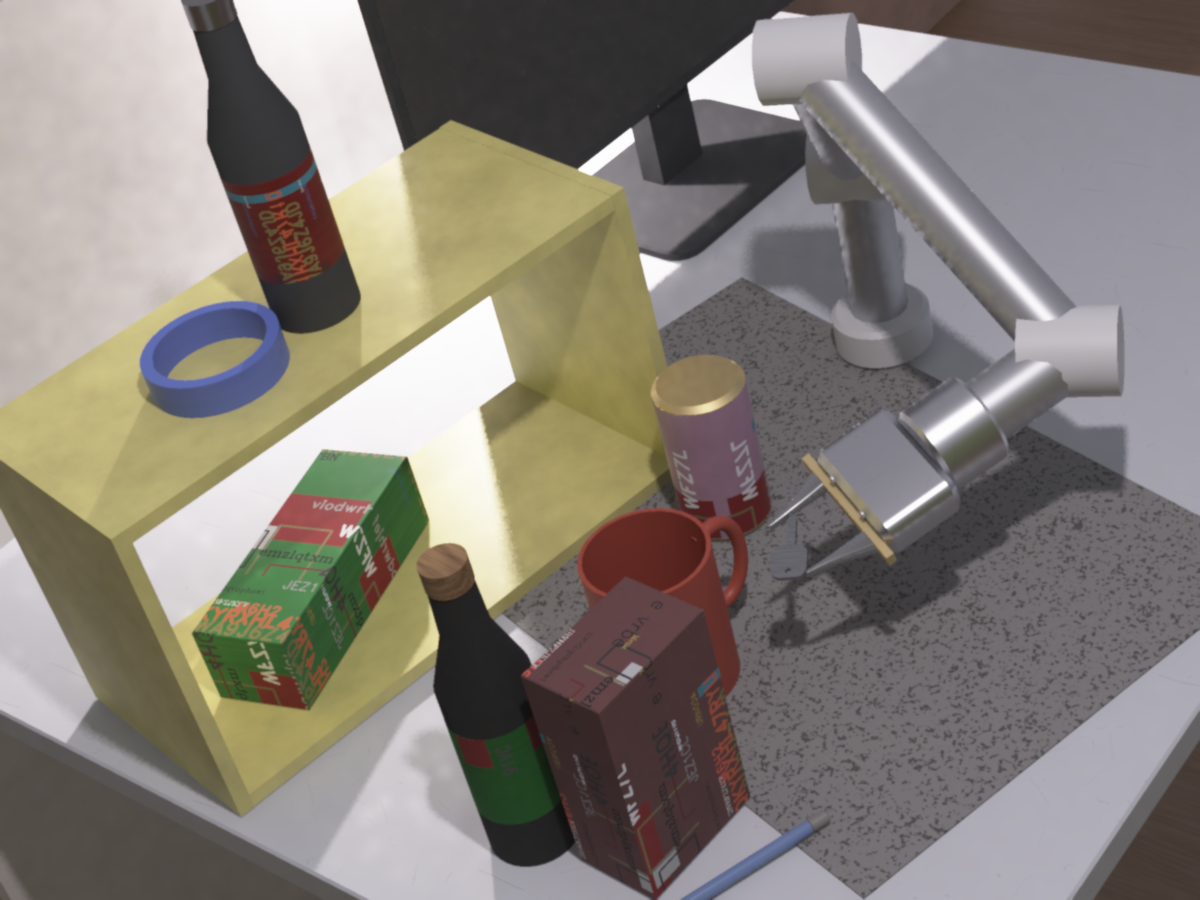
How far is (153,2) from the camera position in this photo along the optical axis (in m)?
1.696

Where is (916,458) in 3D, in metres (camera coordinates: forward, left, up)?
(1.341, -0.198, -0.005)

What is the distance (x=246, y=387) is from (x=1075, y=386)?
0.520 m

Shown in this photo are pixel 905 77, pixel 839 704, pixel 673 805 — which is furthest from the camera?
pixel 905 77

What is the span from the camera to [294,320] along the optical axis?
1.394 metres

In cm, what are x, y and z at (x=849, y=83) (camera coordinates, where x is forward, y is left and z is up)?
(139.7, -16.2, 23.8)

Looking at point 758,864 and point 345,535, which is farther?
point 345,535

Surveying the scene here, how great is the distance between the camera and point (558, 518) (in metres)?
1.572

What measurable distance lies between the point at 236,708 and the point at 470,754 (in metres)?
0.272

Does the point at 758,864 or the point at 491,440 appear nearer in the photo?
the point at 758,864

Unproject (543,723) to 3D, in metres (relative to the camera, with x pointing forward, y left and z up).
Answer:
(1.245, 0.033, -0.159)

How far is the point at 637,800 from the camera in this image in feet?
4.081

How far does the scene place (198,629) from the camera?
1460 mm

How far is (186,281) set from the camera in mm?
1795

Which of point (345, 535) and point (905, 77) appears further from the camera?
point (905, 77)

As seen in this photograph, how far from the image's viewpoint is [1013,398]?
4.403 ft

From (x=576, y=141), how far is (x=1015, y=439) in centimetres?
47.1

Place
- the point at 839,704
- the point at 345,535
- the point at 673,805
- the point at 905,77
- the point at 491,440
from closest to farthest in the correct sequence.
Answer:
the point at 673,805 → the point at 839,704 → the point at 345,535 → the point at 491,440 → the point at 905,77

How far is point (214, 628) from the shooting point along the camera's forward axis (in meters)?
1.457

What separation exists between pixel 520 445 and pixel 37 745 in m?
0.419

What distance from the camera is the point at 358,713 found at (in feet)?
4.789

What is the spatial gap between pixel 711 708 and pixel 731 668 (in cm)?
13.5

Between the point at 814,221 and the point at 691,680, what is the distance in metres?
0.678
